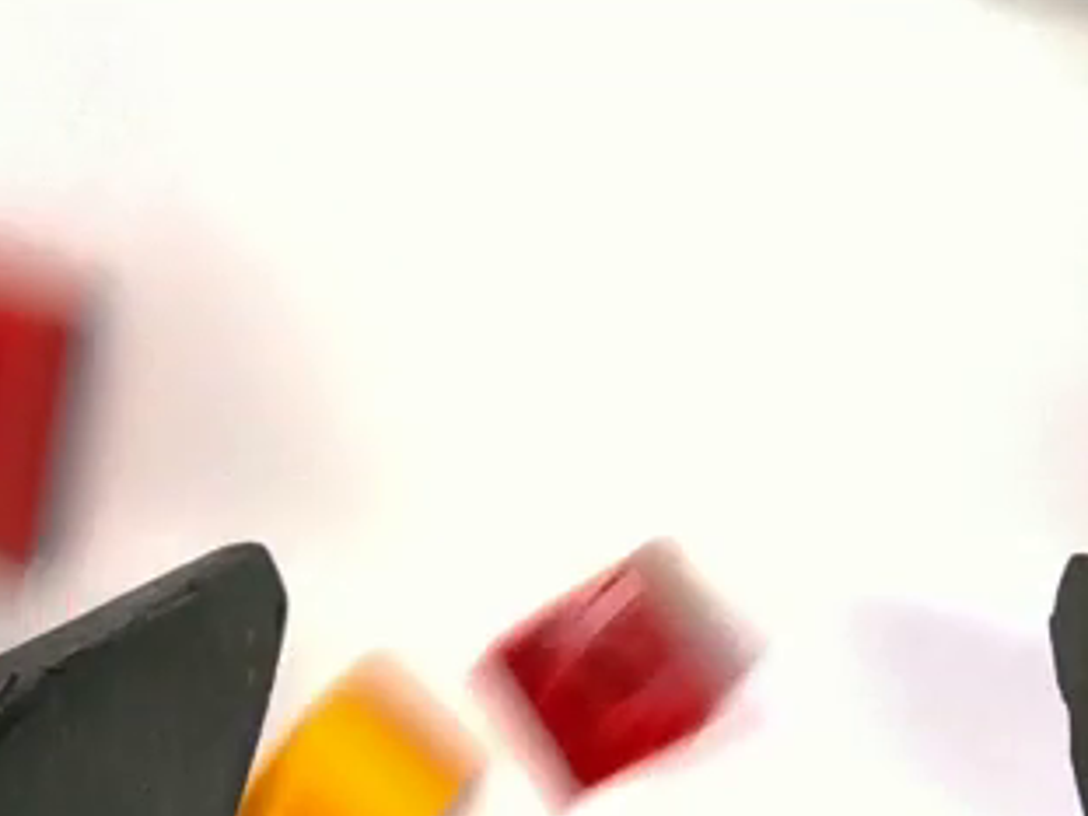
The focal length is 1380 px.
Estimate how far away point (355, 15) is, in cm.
25.3
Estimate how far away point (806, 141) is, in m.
0.240
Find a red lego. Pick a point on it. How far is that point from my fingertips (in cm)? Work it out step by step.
Where the fingertips would meet: at (661, 588), depth ≈ 14.9 cm
Red lego: at (624, 667), depth ≈ 24.0 cm
Ahead = object depth - fingertip depth = 24.0 - 14.9 = 9.1 cm
Right of the fingertips ≈ -1.0 cm
Down from the fingertips ≈ 2.5 cm
Straight-line distance = sqrt(ahead^2 + right^2 + down^2) = sqrt(9.1^2 + (-1.0)^2 + 2.5^2) = 9.5 cm
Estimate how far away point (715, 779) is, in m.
0.260
